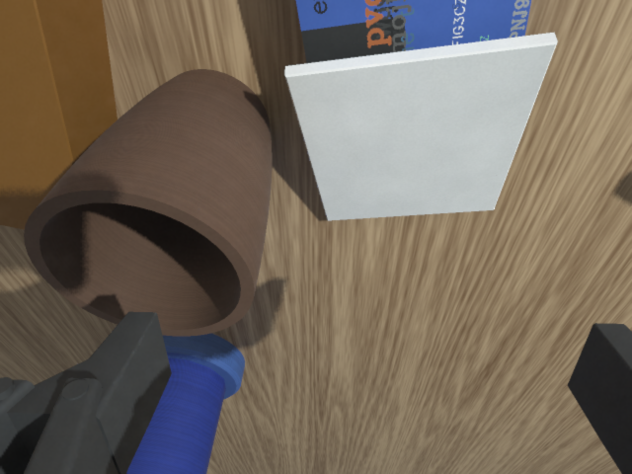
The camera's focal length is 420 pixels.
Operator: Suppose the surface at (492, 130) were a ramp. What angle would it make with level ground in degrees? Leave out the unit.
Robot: 17
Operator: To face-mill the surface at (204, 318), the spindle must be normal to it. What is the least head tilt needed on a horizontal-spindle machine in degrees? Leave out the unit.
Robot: 1
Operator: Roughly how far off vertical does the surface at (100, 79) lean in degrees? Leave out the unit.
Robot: 0
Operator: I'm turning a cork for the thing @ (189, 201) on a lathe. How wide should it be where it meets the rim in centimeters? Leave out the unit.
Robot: 6
